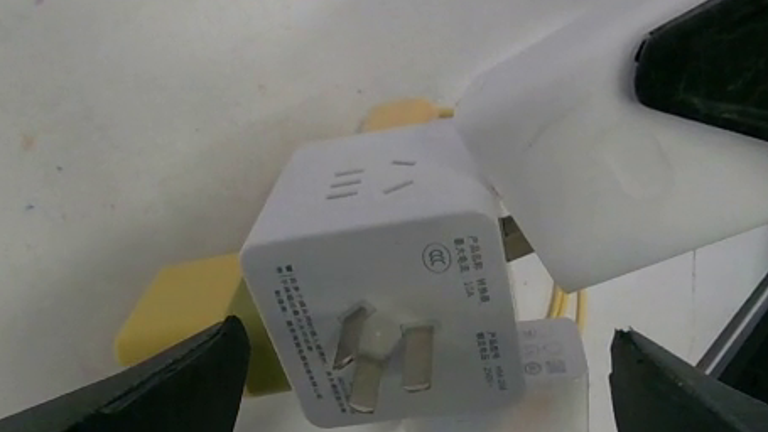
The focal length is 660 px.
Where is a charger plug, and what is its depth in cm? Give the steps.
Location: (375, 267)
Opposite edges: (254, 299), (504, 259)
Size in the image = sqrt((504 - 254)**2 + (299 - 259)**2) = 253 px
True size ~ 5.4 cm
Distance = focal length * true size / size in the image = 660 * 5.4 / 253 = 14.1 cm
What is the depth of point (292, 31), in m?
0.238
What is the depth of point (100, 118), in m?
0.199
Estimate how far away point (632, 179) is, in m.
0.130
